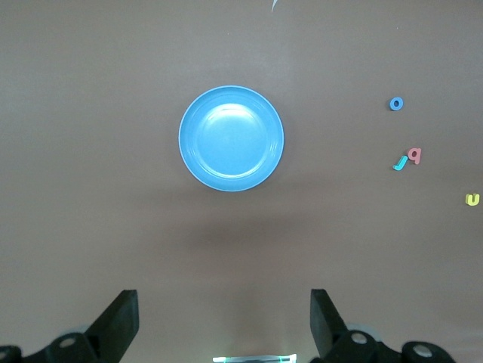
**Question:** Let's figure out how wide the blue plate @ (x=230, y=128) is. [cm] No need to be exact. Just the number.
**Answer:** 20

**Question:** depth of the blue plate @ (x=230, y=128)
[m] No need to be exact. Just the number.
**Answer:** 0.56

